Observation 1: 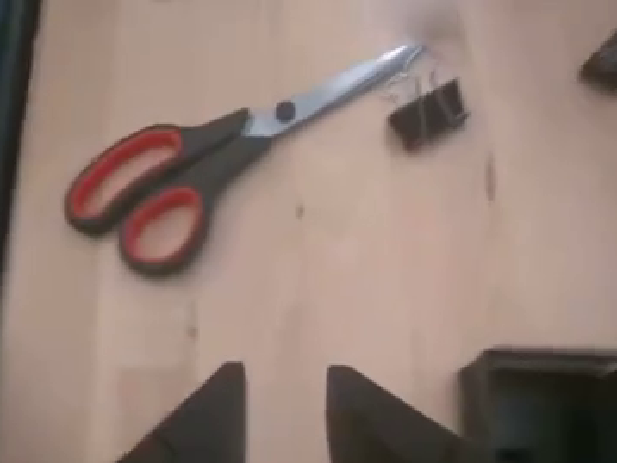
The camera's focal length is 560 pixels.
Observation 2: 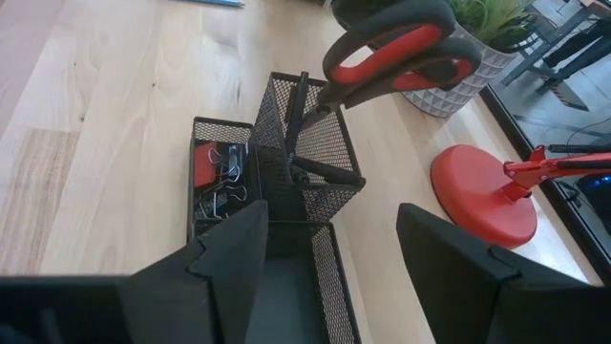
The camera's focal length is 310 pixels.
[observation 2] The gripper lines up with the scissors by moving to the right.
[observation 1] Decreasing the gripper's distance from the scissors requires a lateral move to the left.
